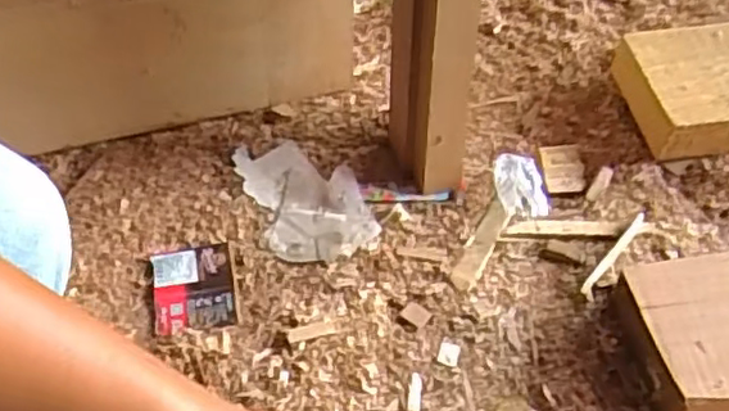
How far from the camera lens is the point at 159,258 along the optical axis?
818 mm

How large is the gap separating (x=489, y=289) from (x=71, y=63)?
0.486 meters

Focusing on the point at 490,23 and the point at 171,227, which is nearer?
the point at 171,227

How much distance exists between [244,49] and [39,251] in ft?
1.741

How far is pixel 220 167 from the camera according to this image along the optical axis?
0.883m

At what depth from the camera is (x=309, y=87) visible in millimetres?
944

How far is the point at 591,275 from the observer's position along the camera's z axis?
797 mm

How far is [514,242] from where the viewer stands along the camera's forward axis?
841 millimetres

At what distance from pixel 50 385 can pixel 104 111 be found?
0.607 meters

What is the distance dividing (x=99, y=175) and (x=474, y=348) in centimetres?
44.0

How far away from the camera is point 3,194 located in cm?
37.9

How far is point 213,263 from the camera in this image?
81.5cm

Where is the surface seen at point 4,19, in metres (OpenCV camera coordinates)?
(-0.344, -0.177, 0.768)

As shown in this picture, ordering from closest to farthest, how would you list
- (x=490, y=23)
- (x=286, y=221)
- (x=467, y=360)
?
(x=467, y=360), (x=286, y=221), (x=490, y=23)

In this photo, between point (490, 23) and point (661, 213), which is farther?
point (490, 23)

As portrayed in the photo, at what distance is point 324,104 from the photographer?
947mm

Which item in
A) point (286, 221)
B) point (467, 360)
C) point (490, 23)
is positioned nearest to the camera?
point (467, 360)

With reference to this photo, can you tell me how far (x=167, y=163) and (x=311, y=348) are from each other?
0.277 m

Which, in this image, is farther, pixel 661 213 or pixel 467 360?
pixel 661 213

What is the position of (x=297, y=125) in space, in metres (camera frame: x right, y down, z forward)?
(-0.078, -0.093, 0.927)

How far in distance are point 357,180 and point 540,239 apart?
0.207 m

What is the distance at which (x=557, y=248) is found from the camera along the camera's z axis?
841mm

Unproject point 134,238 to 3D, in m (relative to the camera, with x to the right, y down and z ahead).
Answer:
(-0.239, 0.034, 0.833)
